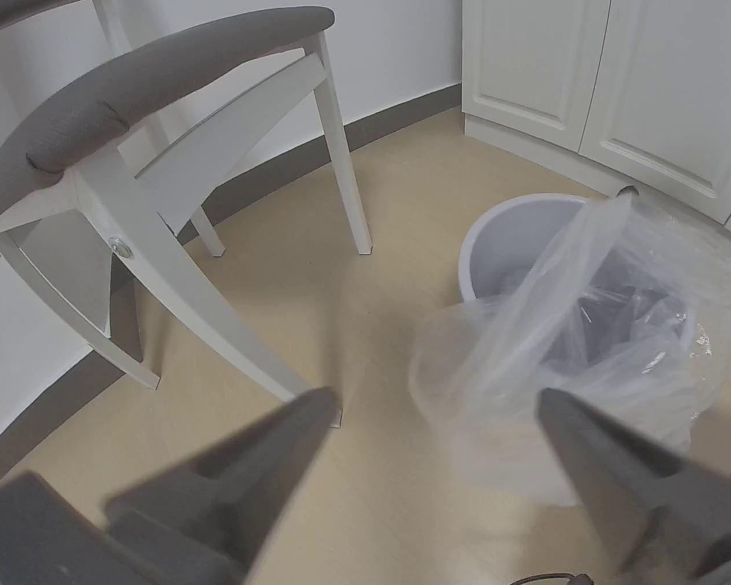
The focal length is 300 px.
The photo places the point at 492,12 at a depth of 0.485 m.
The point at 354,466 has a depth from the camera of 0.392 m.
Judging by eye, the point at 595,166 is 0.545 m from the camera.
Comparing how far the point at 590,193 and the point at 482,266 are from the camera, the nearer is the point at 482,266.
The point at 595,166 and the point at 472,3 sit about 0.545 m from each other.
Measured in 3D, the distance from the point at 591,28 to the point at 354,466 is 0.901 m.
